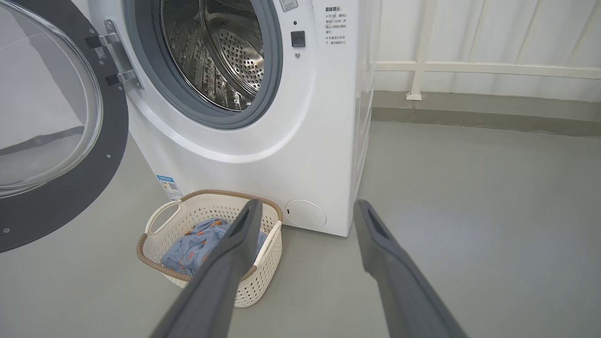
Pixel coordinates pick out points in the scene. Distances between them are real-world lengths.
the spot at pixel 58,130 / the spot at pixel 468,42 distance: 134 cm
sensor-to-spot at pixel 175,65 distance: 52 cm
farther from viewpoint the spot at pixel 58,130 vs the spot at pixel 468,42: the spot at pixel 468,42
real distance the spot at pixel 367,51 to the spot at pixel 509,142: 84 cm
closest between the spot at pixel 367,51 and the spot at pixel 341,298: the spot at pixel 367,51
the spot at pixel 509,142 compared to the spot at pixel 517,220, nearer: the spot at pixel 517,220
3D distance between the spot at pixel 517,220 and the spot at pixel 341,298: 50 cm
